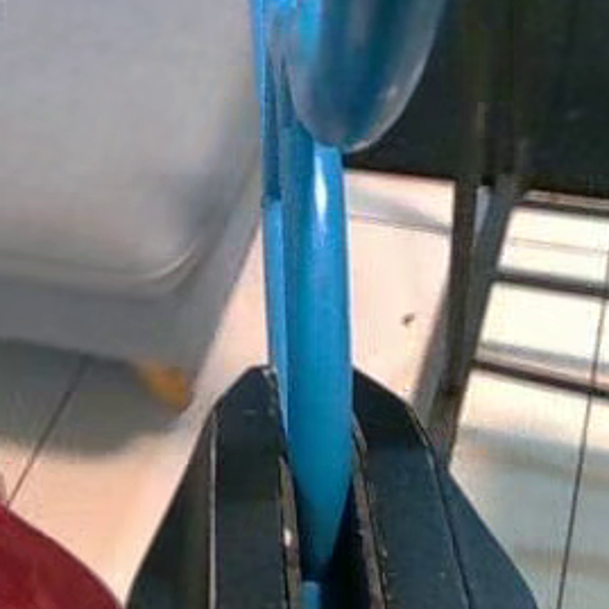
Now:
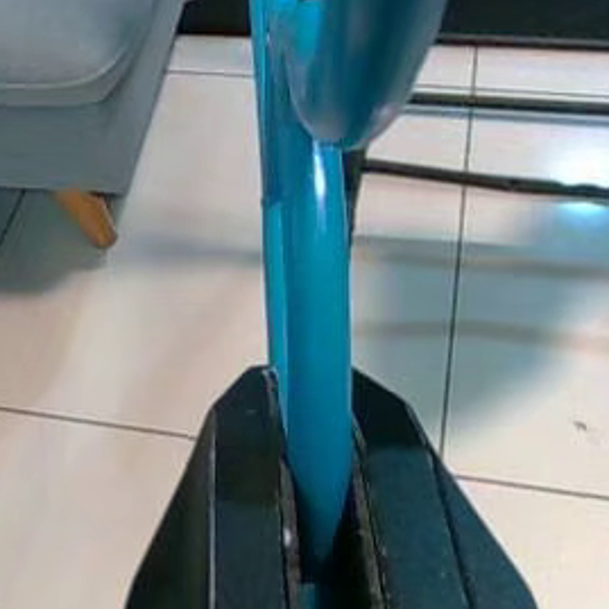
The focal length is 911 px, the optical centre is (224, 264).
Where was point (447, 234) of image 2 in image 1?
[567, 438]
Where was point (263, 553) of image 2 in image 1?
on the gripper
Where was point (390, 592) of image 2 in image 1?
on the gripper
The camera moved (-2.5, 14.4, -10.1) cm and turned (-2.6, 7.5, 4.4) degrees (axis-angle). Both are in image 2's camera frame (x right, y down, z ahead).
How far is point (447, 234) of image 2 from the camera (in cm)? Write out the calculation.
Match in image 1: (567, 438)
Lens distortion: small
With the camera's turn undone = (567, 438) rotated by (2.6, -7.5, -4.4) degrees = (445, 368)
Shift in y = 368 - 234 = 134 px
Pixels from centre = 368 - 264 = 104 px
Depth = (focal length * move down - pixels from centre * move ahead) / shift = (911 * 14.4 - 104 * (-10.1)) / 134 = (13118.4 - (-1050.4)) / 134 = 14168.8 / 134 = 105.7 cm
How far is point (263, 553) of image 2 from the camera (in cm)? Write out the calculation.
Match in image 1: it moves with the camera, so can't triangulate
Depth: about 7.1 cm
